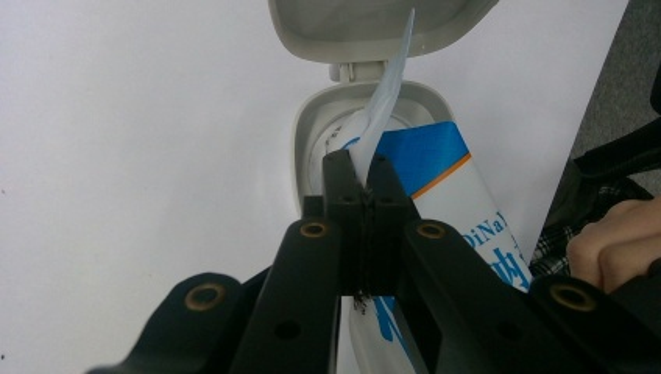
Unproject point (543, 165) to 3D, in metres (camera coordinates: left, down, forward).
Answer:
(-0.162, -0.016, 0.256)

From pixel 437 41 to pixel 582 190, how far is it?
334 millimetres

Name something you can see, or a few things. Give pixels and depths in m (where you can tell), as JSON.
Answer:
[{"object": "grey collar", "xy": [309, 133], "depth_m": 0.156}, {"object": "open lid", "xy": [374, 27], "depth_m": 0.131}, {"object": "thin pale strip", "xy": [387, 97]}]

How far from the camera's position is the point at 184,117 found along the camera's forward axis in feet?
0.804

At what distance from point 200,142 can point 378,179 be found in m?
0.183

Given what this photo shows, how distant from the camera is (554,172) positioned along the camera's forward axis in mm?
256

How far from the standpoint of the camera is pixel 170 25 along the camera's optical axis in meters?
0.248

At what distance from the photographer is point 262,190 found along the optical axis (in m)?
0.245

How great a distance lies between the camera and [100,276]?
23.7 centimetres

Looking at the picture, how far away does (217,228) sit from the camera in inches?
9.53

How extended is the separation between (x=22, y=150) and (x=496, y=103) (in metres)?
0.348

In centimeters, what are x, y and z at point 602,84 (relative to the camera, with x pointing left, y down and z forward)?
(-79.0, -29.8, 97.5)

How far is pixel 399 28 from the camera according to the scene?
0.132 m

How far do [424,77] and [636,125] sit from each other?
1092mm

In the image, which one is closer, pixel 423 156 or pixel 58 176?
pixel 423 156

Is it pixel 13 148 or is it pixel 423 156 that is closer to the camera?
pixel 423 156

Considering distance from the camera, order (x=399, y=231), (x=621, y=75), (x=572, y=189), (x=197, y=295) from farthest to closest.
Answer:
(x=621, y=75) → (x=572, y=189) → (x=399, y=231) → (x=197, y=295)

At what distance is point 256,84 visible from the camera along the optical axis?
0.816 ft
